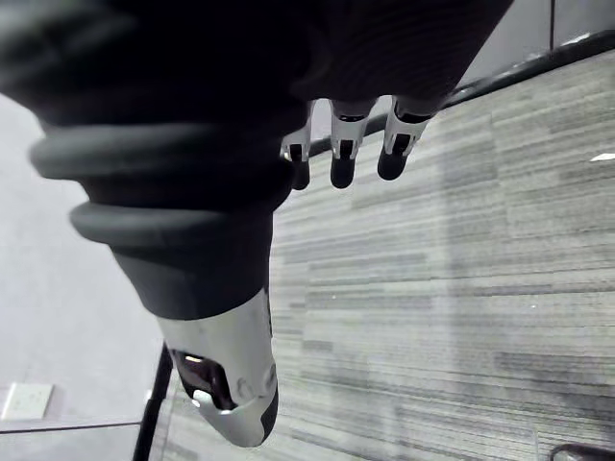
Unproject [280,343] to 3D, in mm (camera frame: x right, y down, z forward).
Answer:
(-57, 299, 850)

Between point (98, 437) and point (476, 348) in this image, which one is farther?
point (98, 437)

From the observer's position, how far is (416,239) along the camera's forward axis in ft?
2.337

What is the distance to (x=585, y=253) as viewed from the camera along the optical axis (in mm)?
516

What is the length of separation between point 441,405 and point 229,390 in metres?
0.637

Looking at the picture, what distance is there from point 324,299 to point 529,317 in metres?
0.454

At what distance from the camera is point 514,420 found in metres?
0.493

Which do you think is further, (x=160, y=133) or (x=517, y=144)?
(x=517, y=144)

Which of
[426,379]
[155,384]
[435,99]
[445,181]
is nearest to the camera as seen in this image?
[435,99]

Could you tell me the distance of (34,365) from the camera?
2.466 feet

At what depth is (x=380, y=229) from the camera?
78.7 centimetres

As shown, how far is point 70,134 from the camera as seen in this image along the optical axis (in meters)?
0.044

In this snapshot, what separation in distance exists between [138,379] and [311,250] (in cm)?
70.7

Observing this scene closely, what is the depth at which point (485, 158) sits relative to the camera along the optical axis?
2.235 feet

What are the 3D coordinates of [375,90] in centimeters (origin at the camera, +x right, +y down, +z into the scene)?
(1.8, -3.7, 7.1)

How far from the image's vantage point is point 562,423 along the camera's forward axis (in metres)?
0.455

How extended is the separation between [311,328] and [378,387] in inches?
8.97

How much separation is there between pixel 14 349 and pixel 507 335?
3.730 ft

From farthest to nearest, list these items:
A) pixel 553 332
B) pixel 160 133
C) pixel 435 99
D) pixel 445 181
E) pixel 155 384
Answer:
pixel 155 384 > pixel 445 181 > pixel 553 332 > pixel 435 99 > pixel 160 133

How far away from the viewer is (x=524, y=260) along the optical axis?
567mm

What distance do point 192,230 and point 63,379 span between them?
1050 millimetres

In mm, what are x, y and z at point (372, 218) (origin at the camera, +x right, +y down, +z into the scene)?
(205, -65, 815)

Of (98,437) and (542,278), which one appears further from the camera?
(98,437)
